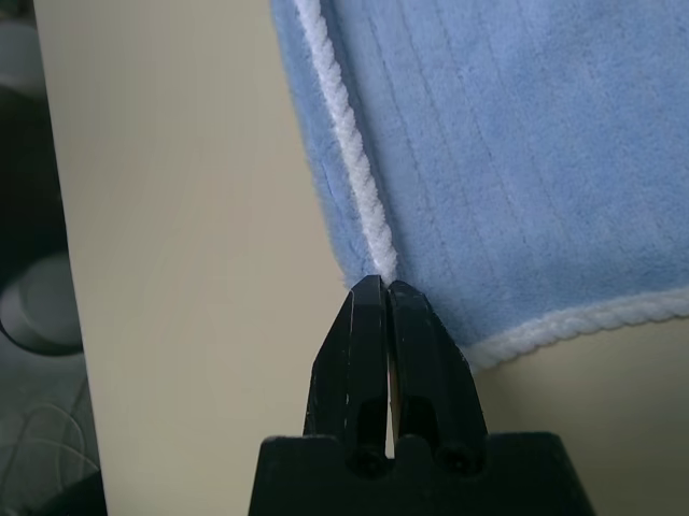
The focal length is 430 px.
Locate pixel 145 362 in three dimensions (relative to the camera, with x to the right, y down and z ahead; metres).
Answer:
(-0.081, 0.045, 0.179)

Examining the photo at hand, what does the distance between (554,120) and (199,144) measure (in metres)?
0.13

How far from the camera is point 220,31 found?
17.7 centimetres

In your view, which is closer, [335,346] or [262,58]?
[335,346]

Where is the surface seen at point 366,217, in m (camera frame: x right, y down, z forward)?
(0.009, -0.013, 0.137)

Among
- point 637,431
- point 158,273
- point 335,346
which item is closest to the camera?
point 335,346

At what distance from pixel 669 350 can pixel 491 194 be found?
73 millimetres

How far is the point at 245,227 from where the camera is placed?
0.17 metres

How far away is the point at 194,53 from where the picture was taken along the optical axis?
0.18 metres

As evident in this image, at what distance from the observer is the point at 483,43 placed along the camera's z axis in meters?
0.13

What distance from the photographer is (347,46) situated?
0.14 metres

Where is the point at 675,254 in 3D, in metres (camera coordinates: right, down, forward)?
(0.090, -0.001, 0.111)

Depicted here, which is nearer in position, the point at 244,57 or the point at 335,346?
the point at 335,346

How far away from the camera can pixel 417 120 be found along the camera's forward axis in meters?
0.14

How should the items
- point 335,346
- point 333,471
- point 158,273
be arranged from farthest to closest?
point 158,273, point 335,346, point 333,471

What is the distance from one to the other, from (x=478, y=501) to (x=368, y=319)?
50 millimetres

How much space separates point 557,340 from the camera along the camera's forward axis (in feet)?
0.41

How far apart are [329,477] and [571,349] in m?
0.11

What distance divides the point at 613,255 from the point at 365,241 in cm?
7.1

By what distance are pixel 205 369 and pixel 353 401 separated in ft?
0.36

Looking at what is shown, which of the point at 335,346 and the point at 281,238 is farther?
the point at 281,238

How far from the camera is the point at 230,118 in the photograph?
17.4cm

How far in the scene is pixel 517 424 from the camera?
0.14 meters
